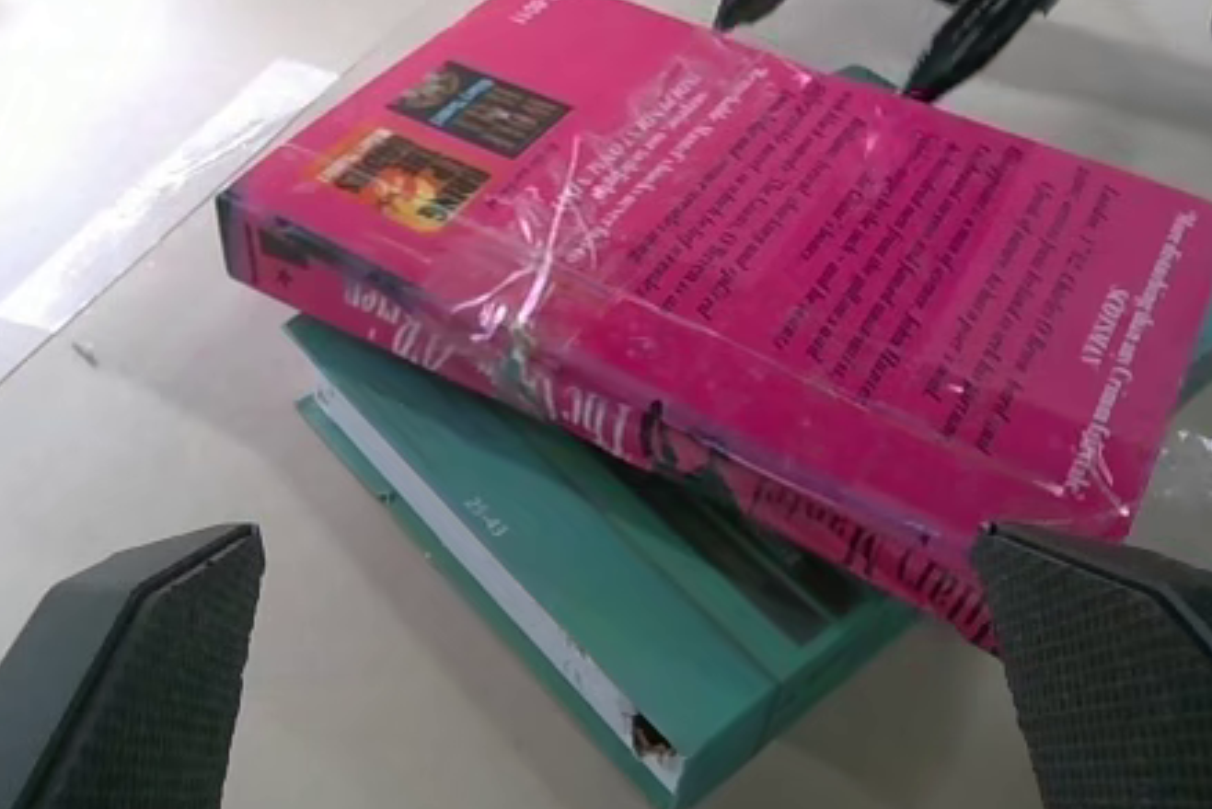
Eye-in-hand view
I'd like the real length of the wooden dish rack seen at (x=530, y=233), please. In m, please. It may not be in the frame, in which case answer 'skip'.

skip

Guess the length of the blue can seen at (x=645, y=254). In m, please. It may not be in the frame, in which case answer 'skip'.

skip

Locate a book with one point. It may not be in the frame, in which case answer 'skip'.

(x=732, y=241)

